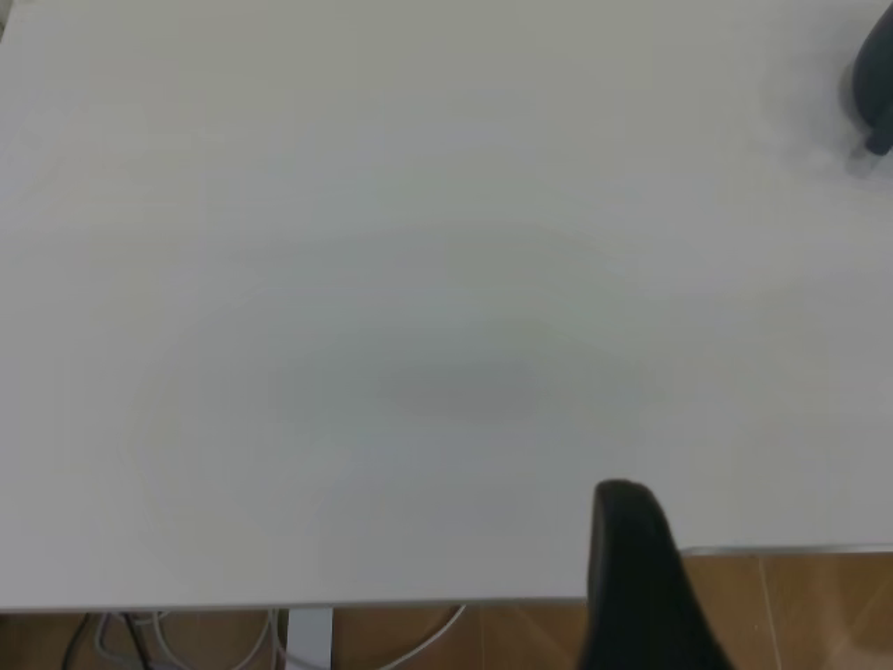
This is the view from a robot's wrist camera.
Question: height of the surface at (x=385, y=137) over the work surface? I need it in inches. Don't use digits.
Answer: zero inches

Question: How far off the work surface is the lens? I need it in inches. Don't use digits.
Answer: seventeen inches

